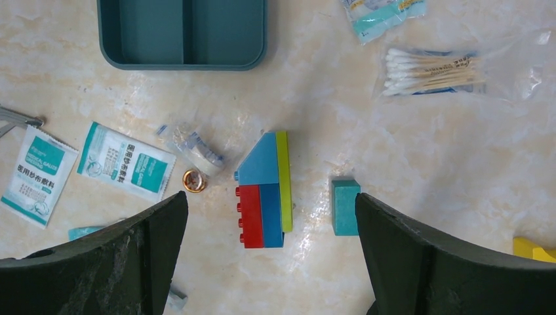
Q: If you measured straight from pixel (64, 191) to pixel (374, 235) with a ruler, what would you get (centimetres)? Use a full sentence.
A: The 3D distance between pixel (64, 191) and pixel (374, 235) comes to 34.2 centimetres.
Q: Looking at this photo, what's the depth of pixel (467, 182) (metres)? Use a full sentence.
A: The range from the camera to pixel (467, 182) is 0.287 metres.
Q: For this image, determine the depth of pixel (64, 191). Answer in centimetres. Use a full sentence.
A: From the lens, pixel (64, 191) is about 31.5 centimetres away.
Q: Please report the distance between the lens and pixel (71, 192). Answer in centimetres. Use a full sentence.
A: Pixel (71, 192) lies at roughly 31.5 centimetres from the camera.
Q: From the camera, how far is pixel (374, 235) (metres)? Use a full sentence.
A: Along the camera's viewing axis, pixel (374, 235) is 0.120 metres out.
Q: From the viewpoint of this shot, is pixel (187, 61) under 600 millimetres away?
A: Yes.
